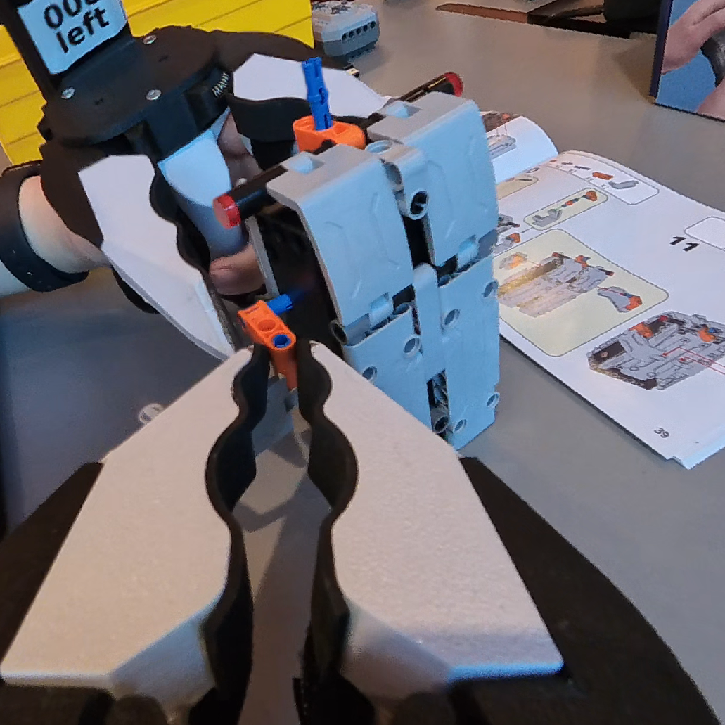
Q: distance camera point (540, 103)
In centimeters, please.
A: ~41.7 centimeters.
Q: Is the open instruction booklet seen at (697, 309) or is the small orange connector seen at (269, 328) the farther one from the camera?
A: The open instruction booklet.
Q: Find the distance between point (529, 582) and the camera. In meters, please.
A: ~0.076 meters.
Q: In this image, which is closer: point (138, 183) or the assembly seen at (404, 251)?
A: The assembly seen at (404, 251).
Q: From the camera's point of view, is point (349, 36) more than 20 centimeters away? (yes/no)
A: Yes.
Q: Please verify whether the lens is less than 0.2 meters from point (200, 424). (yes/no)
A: Yes.
